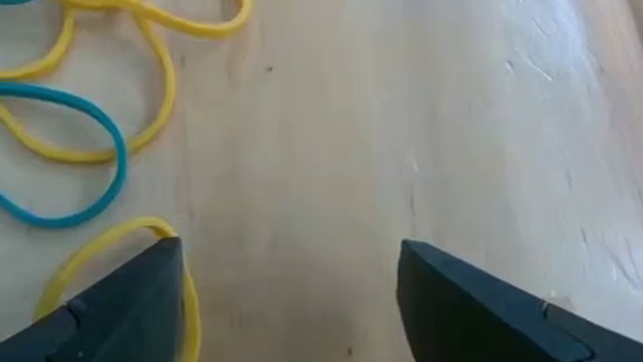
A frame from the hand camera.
For the log: distance between the spot at (405, 346) and the spot at (371, 68)? Report lengths in centimeters.
Answer:
Approx. 6.6 centimeters
Using depth, how far is the spot at (583, 60) from the spot at (202, 112)? Report lengths in centimeters.
Answer:
Approx. 10.2 centimeters
What is the distance between the camera and the spot at (371, 68)? Report lengths in centimeters.
Answer:
Approx. 13.2 centimeters
Please report the distance between the lens and the spot at (583, 60). Report lengths in centimeters.
Answer:
Approx. 14.7 centimeters
How far do you reckon the spot at (575, 357) is from the spot at (450, 48)? Report lengths in centimeters.
Answer:
Approx. 9.1 centimeters
which one closer to camera, the spot at (575, 357) or the spot at (573, 156)?
Answer:
The spot at (575, 357)
Depth reading at the spot at (450, 48)? Report lengths in centimeters.
Answer:
Approx. 13.9 centimeters
the spot at (202, 112) further than 9 centimeters from cam
True or false?
Answer:
True
